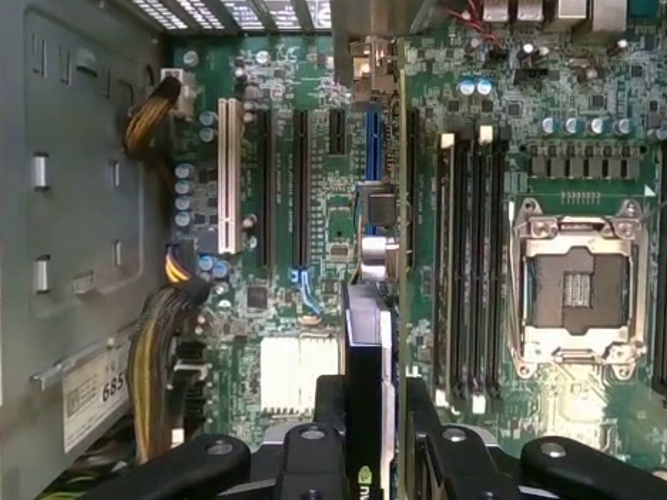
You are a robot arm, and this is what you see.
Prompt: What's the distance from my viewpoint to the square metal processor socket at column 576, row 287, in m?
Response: 0.32 m

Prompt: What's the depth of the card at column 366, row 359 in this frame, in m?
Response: 0.14 m

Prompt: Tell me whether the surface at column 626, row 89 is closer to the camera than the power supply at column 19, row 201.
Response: no

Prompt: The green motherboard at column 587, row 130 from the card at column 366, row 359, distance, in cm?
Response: 23 cm

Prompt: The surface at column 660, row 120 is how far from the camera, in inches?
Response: 12 in

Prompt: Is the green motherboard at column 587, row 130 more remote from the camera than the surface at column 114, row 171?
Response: yes

